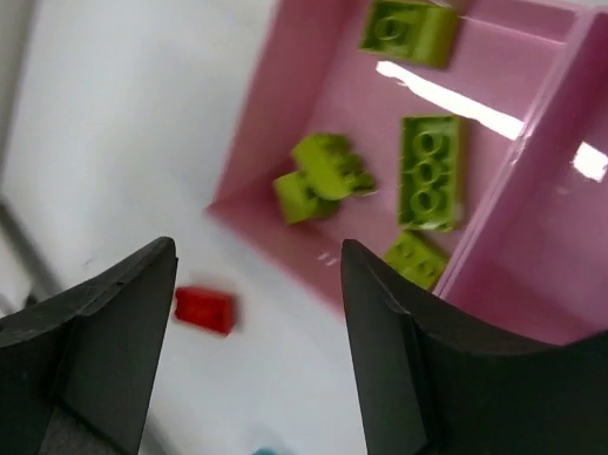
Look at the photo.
Shifting the gripper to the camera's left: is that moving closer to the red lego at pixel x=208, y=309?
Yes.
From the camera's view, does the red lego at pixel x=208, y=309 add to the count of things on the gripper's left side?
Yes.
